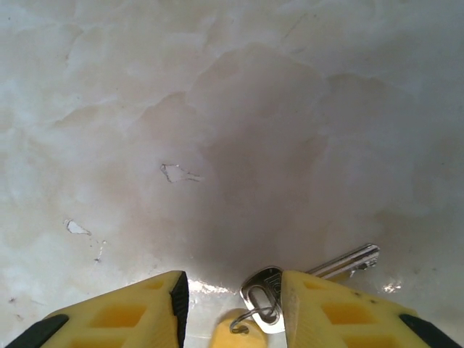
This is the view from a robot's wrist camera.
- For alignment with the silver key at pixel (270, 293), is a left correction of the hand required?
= no
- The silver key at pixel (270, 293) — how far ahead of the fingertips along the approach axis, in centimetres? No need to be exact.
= 1
